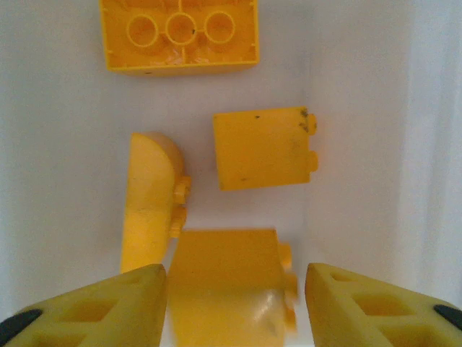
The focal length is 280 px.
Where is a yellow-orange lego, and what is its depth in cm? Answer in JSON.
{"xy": [159, 37], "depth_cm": 11.6}
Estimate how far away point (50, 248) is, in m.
0.153
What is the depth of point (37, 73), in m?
0.138
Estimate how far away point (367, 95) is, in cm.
14.3
